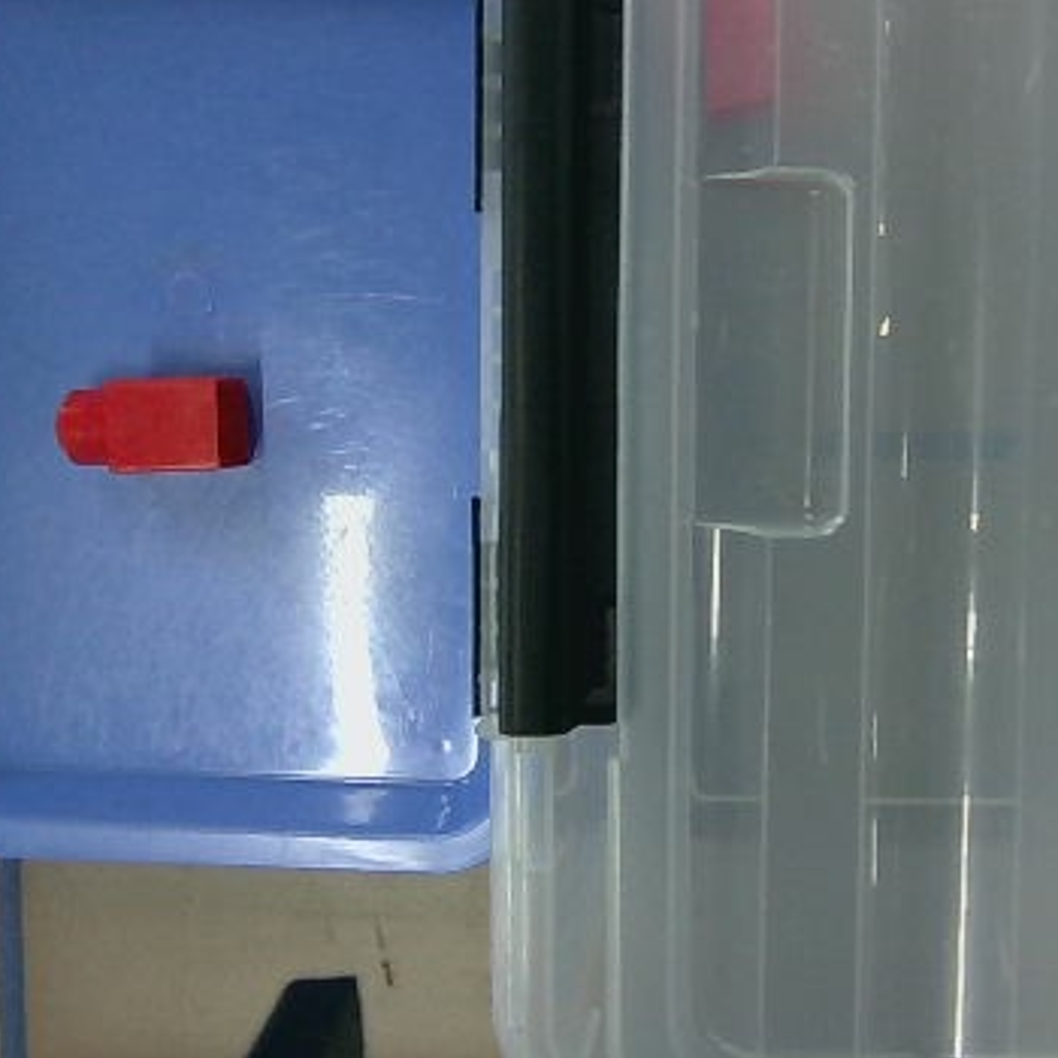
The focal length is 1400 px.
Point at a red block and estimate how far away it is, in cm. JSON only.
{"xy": [188, 421], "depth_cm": 46.3}
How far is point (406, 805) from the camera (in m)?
0.50
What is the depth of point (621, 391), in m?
0.33
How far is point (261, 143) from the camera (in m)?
0.49
